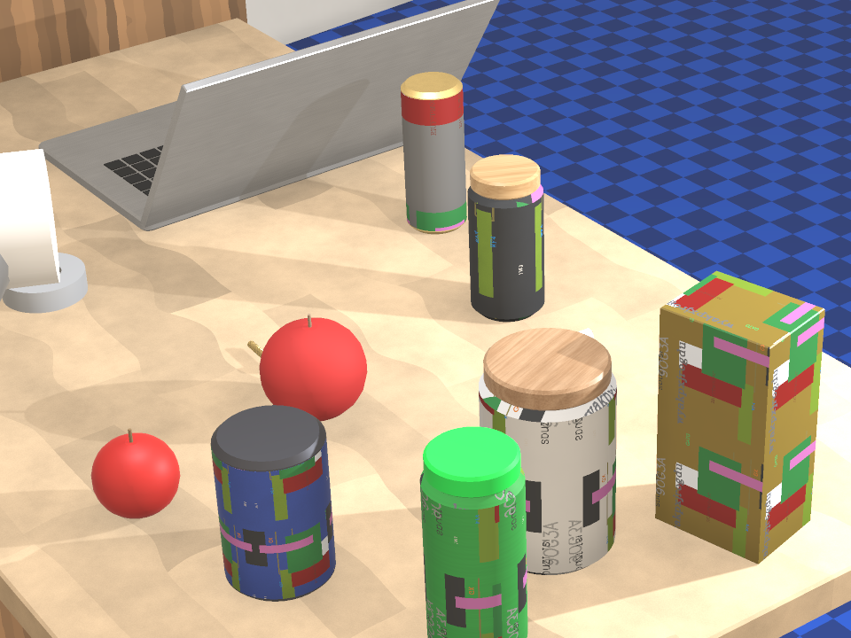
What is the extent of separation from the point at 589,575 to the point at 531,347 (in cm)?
15.7

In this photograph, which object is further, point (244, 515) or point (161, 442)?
point (161, 442)

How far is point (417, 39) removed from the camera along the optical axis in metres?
1.75

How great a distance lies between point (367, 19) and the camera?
15.055 ft

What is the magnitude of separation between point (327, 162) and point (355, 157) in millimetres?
34

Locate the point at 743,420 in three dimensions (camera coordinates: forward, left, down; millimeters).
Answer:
(1278, -203, 65)

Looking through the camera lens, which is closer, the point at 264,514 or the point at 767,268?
the point at 264,514

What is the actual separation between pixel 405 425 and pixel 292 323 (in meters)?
0.11

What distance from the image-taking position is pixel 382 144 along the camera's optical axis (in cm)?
188.7

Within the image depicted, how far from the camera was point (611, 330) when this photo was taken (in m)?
1.59

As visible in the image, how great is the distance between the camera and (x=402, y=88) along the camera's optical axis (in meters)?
1.70

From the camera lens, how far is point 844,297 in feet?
11.12

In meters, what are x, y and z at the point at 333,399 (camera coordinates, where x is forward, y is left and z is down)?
(1.459, 0.067, 0.058)

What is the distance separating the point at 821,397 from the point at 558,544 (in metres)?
0.30

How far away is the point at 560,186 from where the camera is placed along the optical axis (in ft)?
12.46

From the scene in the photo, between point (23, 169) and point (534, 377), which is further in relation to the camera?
point (23, 169)

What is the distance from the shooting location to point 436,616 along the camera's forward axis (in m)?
1.23
